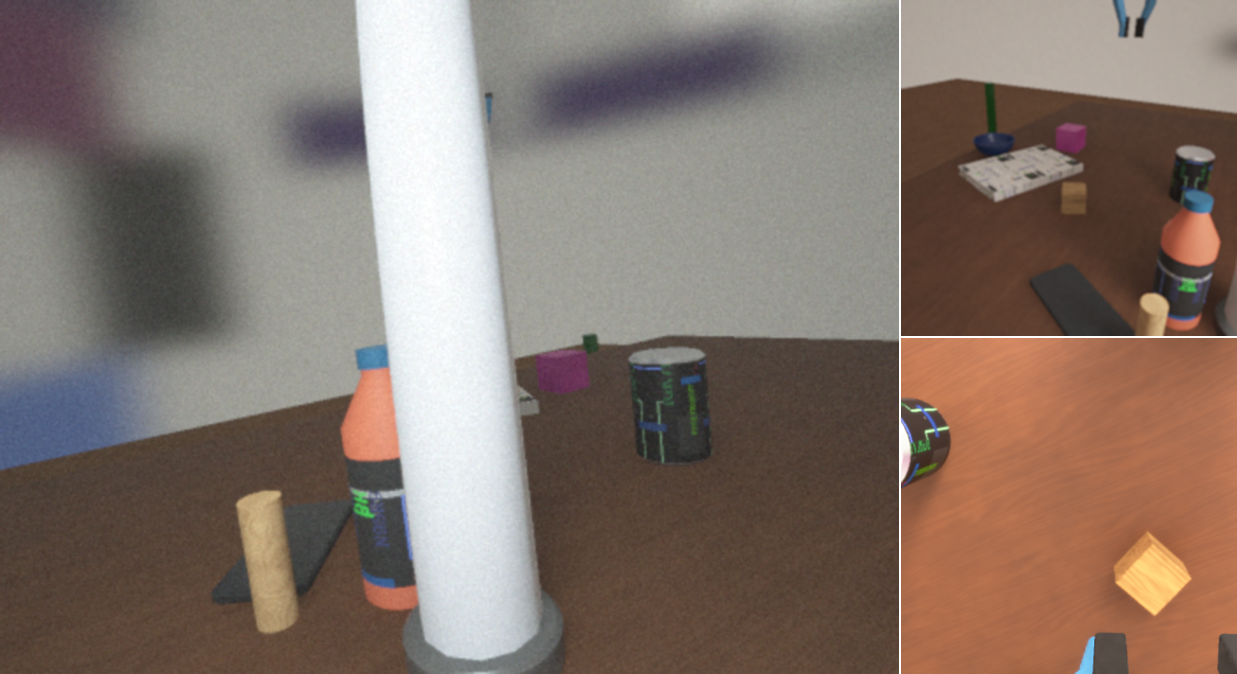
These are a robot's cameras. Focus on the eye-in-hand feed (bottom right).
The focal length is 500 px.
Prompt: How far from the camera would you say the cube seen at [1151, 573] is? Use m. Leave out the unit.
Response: 0.433

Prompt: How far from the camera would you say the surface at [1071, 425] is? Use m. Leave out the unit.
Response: 0.457

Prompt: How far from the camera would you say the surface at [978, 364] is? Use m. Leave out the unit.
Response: 0.450

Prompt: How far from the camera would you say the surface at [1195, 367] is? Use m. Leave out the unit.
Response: 0.440

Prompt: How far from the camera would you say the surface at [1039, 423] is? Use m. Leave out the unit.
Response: 0.458

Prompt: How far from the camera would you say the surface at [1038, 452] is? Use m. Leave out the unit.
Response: 0.464

